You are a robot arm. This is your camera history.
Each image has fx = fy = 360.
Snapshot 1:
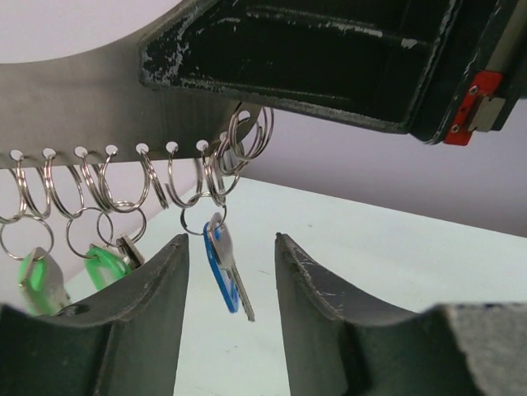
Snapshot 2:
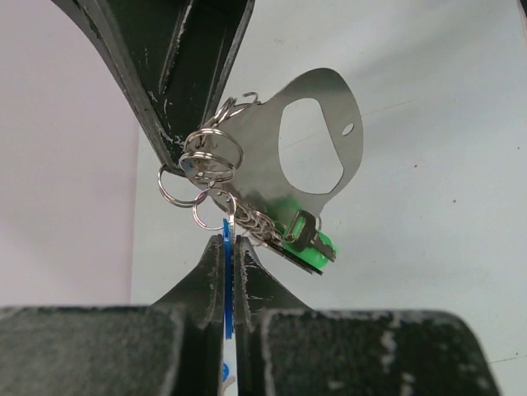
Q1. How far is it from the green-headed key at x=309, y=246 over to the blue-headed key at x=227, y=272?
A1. 0.078 m

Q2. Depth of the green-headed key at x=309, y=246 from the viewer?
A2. 0.172 m

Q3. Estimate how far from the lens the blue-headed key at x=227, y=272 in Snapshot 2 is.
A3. 0.101 m

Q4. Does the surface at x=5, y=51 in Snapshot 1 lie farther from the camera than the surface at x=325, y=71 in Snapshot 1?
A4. yes

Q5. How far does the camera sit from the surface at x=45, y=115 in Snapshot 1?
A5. 0.104 m

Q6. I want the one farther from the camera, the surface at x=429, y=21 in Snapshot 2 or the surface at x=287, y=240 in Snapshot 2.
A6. the surface at x=429, y=21 in Snapshot 2

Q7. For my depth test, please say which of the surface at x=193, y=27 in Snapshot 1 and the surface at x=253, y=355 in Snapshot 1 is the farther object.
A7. the surface at x=253, y=355 in Snapshot 1

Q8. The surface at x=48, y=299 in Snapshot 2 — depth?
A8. 0.622 m

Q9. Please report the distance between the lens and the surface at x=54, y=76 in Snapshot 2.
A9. 0.703 m

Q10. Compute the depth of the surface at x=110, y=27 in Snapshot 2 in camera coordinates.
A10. 0.128 m

